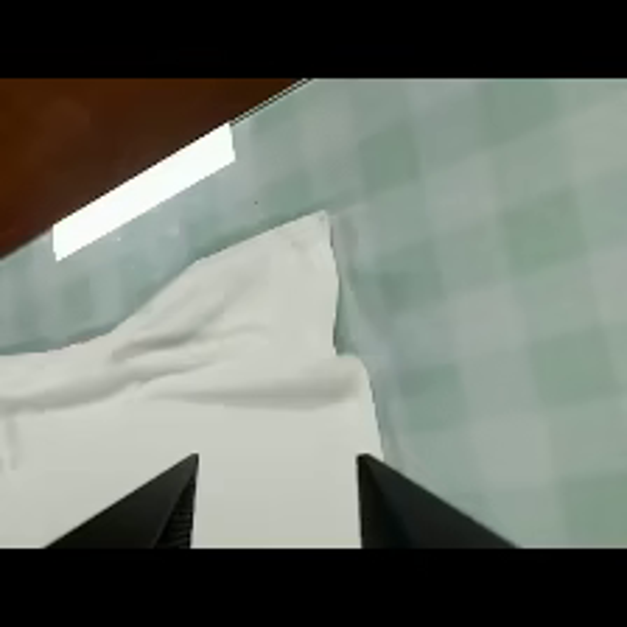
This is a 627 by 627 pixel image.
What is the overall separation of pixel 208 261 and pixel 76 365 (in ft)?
0.559

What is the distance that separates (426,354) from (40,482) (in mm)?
400

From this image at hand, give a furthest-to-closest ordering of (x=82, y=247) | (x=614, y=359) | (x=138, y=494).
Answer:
(x=82, y=247) > (x=614, y=359) > (x=138, y=494)

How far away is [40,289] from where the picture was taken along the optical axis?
2.037ft

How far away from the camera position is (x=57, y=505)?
590mm

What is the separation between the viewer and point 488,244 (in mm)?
375

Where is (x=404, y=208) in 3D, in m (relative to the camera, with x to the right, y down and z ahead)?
(0.084, -0.089, 0.407)

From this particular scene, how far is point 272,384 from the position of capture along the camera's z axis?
45.5 cm

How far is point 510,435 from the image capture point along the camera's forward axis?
0.360 m

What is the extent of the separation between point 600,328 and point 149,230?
1.159 feet

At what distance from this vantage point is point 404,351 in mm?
398

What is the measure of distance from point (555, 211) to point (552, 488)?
15.2 centimetres

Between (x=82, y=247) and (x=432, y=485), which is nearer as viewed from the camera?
(x=432, y=485)

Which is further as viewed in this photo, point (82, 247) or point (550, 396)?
point (82, 247)

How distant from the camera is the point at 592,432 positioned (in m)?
0.341

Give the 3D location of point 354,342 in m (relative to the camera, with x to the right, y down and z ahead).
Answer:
(0.053, -0.004, 0.419)

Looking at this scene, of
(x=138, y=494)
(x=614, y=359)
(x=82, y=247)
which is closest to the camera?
(x=138, y=494)

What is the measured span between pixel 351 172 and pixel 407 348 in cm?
12.7

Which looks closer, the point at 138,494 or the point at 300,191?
the point at 138,494

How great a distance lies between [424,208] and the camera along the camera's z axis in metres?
0.399

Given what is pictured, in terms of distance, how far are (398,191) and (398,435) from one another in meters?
0.155

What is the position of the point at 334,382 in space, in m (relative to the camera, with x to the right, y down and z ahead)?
(0.041, 0.022, 0.426)

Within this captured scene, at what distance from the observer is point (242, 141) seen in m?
0.486
